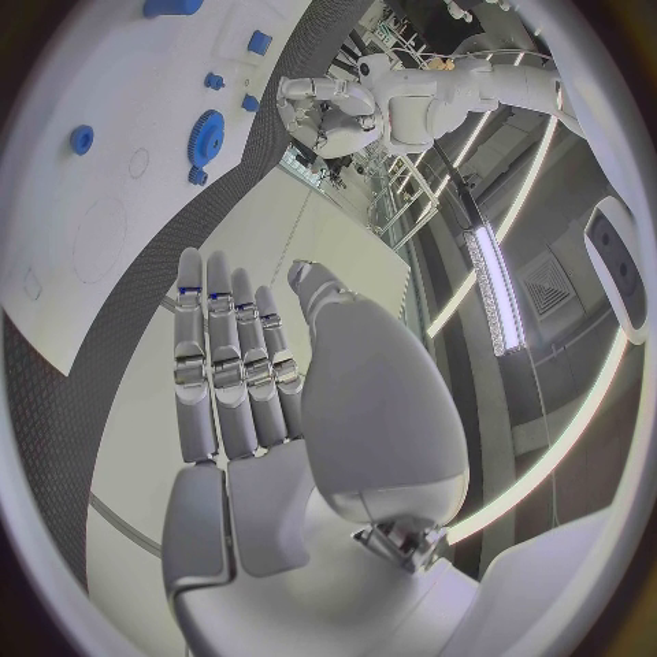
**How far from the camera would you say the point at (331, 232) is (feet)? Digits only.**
4

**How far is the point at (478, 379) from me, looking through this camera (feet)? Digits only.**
6

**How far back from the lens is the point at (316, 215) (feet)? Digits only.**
4

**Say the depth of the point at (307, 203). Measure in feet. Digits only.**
4

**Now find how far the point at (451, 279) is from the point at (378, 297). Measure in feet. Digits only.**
6

